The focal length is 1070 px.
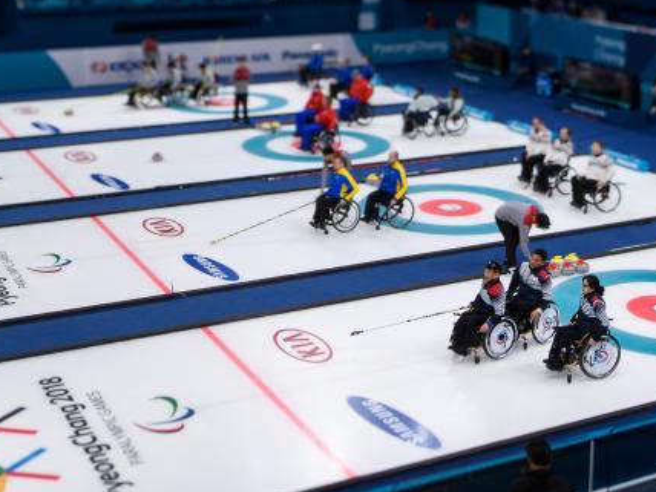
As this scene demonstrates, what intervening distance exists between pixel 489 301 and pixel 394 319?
203cm

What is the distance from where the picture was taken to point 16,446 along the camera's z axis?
1166cm

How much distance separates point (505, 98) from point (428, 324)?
18565 mm

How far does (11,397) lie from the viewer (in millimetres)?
12840

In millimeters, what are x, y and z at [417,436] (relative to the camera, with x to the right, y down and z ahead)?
(1006, 2130, 11938)

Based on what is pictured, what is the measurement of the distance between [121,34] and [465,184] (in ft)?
64.7

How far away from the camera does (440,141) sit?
26369 millimetres

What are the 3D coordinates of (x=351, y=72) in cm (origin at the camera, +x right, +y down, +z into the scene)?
(68, -494, 3029)

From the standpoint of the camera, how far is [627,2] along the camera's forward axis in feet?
153

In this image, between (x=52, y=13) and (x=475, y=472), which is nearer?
(x=475, y=472)

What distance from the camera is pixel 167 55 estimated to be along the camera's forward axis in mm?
33911

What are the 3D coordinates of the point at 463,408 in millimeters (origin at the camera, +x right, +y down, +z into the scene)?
(1602, 1918, 12554)

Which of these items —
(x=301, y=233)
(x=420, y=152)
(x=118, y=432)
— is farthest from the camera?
(x=420, y=152)

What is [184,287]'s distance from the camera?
1655 centimetres

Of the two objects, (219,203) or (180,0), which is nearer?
(219,203)

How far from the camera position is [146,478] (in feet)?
36.3

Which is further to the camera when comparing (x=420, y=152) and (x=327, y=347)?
(x=420, y=152)

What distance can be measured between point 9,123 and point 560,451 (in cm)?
2175

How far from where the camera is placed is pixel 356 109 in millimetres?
28009

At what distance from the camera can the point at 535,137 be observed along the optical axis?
2199 cm

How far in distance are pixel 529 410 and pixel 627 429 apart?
290 centimetres

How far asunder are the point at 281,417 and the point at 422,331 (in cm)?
319

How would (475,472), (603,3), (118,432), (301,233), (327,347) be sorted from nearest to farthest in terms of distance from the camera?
(475,472)
(118,432)
(327,347)
(301,233)
(603,3)
